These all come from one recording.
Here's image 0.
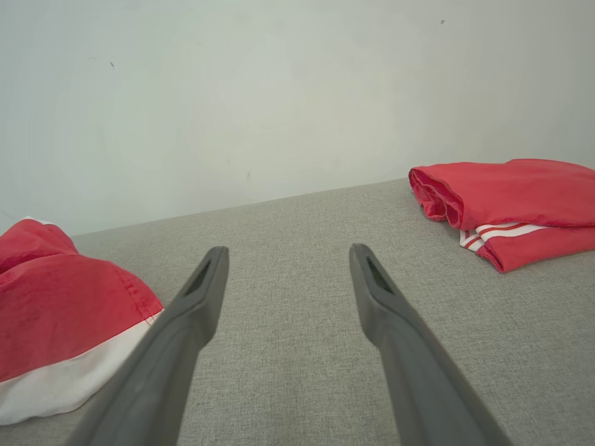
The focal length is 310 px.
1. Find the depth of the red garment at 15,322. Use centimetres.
Approx. 19.7 cm
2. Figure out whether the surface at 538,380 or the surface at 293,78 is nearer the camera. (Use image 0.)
The surface at 538,380
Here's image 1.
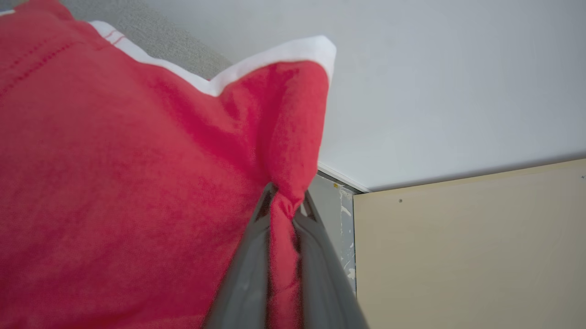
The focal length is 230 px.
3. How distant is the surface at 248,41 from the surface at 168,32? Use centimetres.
Approx. 17.7 cm
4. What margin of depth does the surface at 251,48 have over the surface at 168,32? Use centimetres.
Approx. 16.5 cm
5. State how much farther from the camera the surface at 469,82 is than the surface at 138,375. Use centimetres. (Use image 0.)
Approx. 45.0 cm
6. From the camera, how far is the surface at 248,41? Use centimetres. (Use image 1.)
Approx. 37.4 cm
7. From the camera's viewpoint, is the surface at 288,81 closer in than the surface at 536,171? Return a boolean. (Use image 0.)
False
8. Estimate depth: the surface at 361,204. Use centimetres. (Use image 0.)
Approx. 37.8 cm
